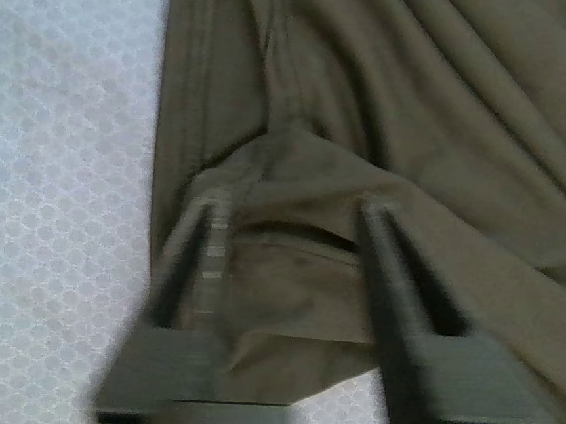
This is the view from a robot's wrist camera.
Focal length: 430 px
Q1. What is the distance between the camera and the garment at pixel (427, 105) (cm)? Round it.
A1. approximately 21 cm

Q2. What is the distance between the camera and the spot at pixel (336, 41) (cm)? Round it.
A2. approximately 20 cm

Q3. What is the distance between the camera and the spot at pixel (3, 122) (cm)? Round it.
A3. approximately 18 cm

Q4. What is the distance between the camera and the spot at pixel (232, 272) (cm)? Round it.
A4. approximately 17 cm

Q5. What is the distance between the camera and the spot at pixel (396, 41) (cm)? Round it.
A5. approximately 20 cm

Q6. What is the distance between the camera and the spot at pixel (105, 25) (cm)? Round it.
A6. approximately 18 cm

